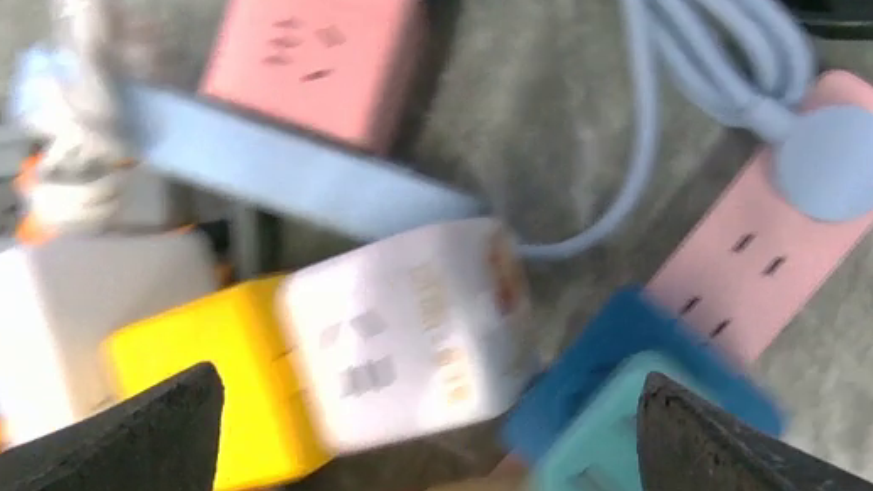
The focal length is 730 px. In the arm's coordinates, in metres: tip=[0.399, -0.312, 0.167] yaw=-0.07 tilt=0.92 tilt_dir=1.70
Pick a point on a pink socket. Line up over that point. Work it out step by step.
Pink socket: at (319, 37)
Spot straight below the gripper: (484, 362)
Offset right in the image ≈ -0.065 m
Offset up in the image ≈ 0.105 m
Image right, in the arm's axes = (cos(yaw), sin(yaw)) = (cos(-0.07), sin(-0.07)) = (0.998, -0.070)
Image up, in the arm's axes = (-sin(yaw), cos(yaw)) = (0.070, 0.998)
Move = offset right × image right + offset up × image up = -0.065 × (0.998, -0.070) + 0.105 × (0.070, 0.998) = (-0.058, 0.109) m
Goal = tip + move = (0.399, -0.312) + (-0.058, 0.109) = (0.341, -0.203) m
Distance to move = √((-0.058)² + 0.109²) = 0.123 m
Lined up before moving (within 0.02 m)? 0.123 ≥ 0.02, so no
